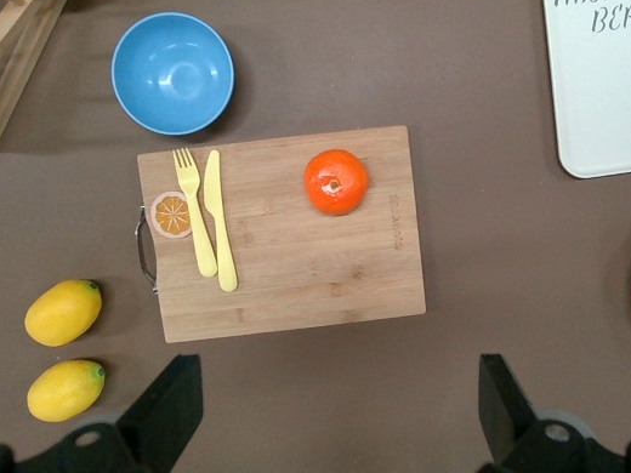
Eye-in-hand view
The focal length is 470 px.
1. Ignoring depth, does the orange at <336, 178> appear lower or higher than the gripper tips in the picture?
The orange at <336, 178> is higher in the picture.
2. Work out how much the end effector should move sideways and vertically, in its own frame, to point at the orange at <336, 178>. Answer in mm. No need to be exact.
To center the orange at <336, 178> on the tool axis, the gripper moves 29 mm to the left and 40 mm up.
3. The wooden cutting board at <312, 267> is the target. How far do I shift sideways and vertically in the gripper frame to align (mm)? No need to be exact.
In the end effector's frame, pointing the fingers straight at the wooden cutting board at <312, 267> calls for a shift of 63 mm to the left and 73 mm down.
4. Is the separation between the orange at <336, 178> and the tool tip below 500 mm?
Yes.
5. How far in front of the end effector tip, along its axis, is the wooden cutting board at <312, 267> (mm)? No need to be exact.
The approach-axis offset between the TCP and the wooden cutting board is 411 mm.
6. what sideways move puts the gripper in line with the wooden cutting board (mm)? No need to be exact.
Centering the tool tip on the wooden cutting board calls for a sideways translation of 63 mm to the left.
